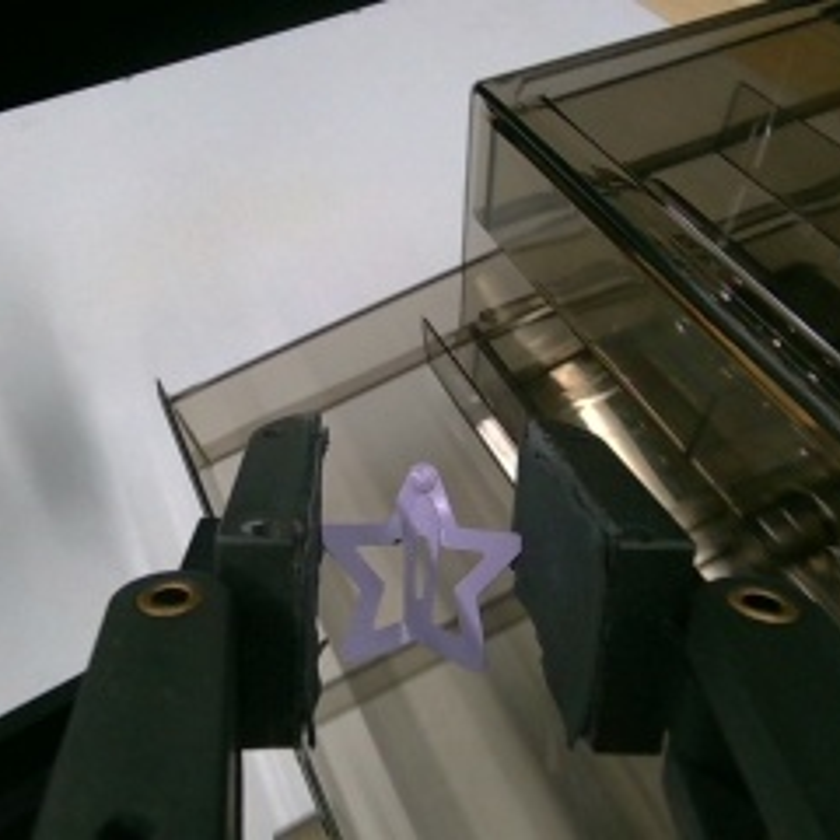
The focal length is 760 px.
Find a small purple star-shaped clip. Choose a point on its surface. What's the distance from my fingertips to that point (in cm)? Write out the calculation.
Where the fingertips would meet: pixel (405, 464), depth ~ 11.2 cm
Small purple star-shaped clip: pixel (421, 526), depth ~ 9.0 cm
Forward = object depth - fingertip depth = 9.0 - 11.2 = -2.2 cm
Right of the fingertips ~ 0.0 cm
Down from the fingertips ~ 0.6 cm
Distance = sqrt(forward**2 + right**2 + down**2) = sqrt((-2.2)**2 + 0.0**2 + 0.6**2) = 2.3 cm
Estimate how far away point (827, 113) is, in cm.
19.3
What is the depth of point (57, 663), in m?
0.200
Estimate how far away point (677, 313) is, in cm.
12.3
